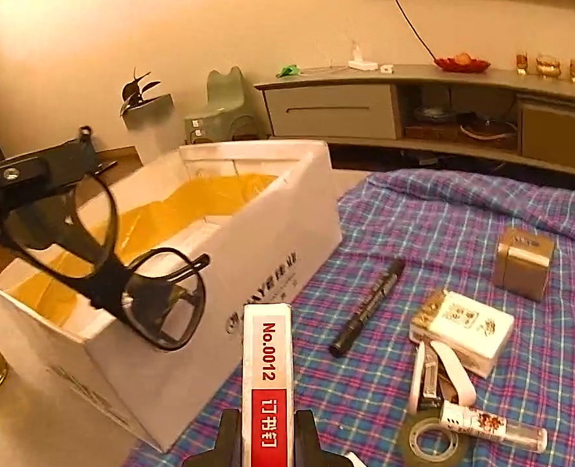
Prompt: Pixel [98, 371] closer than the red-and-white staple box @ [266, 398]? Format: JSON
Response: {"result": false}

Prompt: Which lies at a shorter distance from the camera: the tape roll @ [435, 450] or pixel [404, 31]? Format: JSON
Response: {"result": "tape roll @ [435, 450]"}

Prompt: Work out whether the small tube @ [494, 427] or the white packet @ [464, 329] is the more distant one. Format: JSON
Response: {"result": "white packet"}

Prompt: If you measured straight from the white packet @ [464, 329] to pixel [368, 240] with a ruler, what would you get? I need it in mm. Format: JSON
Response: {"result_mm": 193}

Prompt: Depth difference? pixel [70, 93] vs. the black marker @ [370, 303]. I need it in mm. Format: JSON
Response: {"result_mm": 2660}

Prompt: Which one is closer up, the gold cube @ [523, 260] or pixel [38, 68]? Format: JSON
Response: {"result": "gold cube @ [523, 260]"}

